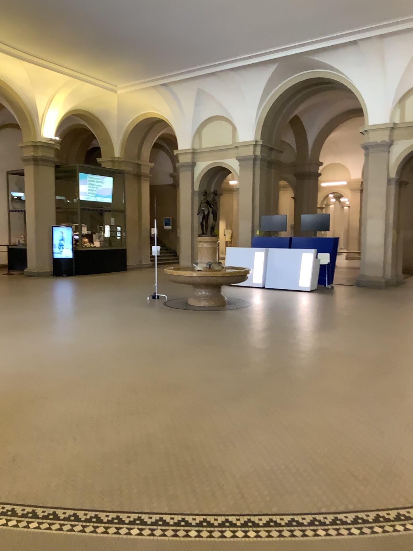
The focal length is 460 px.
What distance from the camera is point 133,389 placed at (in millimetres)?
4527

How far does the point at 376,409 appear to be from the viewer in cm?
408

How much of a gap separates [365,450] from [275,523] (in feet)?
3.84

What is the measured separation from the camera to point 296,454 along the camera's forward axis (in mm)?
3268

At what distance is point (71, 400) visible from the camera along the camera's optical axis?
423 cm

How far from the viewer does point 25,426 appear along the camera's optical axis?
3.68m

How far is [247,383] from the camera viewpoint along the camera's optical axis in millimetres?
4750

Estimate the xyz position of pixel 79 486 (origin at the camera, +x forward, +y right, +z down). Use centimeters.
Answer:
(284, -78, 135)

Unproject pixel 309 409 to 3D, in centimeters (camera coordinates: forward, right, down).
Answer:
(409, 93, 125)

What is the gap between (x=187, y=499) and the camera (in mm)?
2709

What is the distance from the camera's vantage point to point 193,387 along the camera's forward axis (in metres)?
4.62

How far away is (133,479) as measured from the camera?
2916mm

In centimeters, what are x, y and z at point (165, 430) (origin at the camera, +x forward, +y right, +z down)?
(363, -32, 128)

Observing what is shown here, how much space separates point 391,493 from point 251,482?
0.85 meters

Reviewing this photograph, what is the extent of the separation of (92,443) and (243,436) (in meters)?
1.14
